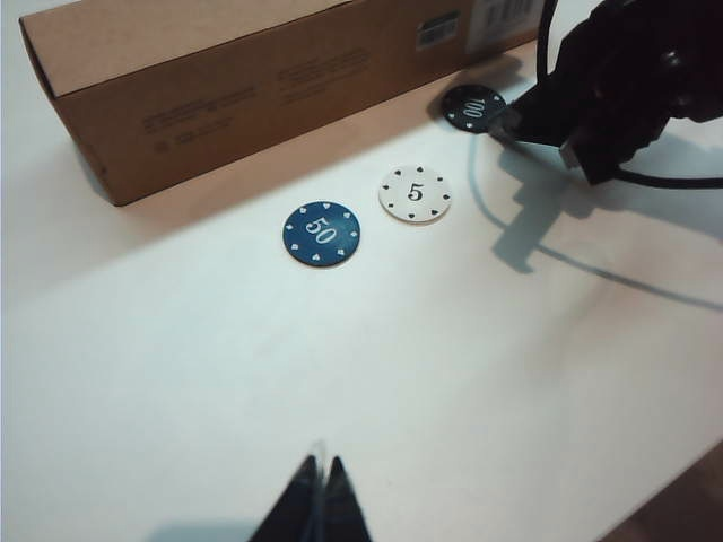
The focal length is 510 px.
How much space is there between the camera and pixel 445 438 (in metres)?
0.206

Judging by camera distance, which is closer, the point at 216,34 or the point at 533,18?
the point at 216,34

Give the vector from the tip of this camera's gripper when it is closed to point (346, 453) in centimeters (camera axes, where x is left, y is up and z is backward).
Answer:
(0.0, -3.3, -10.6)

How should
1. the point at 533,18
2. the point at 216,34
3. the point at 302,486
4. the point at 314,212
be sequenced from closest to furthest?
the point at 302,486 → the point at 216,34 → the point at 314,212 → the point at 533,18

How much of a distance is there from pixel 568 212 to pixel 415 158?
8.6cm

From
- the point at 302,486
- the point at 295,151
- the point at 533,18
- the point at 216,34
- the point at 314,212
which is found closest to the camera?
the point at 302,486

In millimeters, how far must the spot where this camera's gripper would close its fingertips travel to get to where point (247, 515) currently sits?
113

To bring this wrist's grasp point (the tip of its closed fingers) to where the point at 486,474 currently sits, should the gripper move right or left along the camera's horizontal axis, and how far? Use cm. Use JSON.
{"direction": "right", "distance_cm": 5.4}

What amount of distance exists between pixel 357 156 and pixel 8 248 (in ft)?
0.581

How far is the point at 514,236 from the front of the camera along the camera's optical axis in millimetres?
258

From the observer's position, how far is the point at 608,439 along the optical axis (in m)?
0.207

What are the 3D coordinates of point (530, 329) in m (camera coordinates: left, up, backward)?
(-0.072, -0.026, -0.232)

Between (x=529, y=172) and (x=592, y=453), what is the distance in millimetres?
148

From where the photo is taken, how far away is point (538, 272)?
0.812ft

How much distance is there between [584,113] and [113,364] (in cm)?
23.8

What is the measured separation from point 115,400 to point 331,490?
0.157 m

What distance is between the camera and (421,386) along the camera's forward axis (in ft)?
0.710

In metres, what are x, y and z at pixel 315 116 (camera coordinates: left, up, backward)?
(0.031, 0.087, -0.286)

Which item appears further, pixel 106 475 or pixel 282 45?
pixel 282 45

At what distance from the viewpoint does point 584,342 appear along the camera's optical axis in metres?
0.229

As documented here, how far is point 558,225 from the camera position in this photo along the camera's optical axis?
0.263 meters

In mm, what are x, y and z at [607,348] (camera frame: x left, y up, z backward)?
(-105, -34, -228)

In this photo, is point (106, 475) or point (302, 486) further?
point (106, 475)

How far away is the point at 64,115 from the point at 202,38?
66mm

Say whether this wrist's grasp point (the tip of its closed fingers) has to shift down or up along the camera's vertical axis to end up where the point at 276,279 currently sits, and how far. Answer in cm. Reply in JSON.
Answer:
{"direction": "up", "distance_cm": 3.5}

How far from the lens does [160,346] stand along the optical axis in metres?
0.222

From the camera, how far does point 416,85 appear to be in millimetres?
311
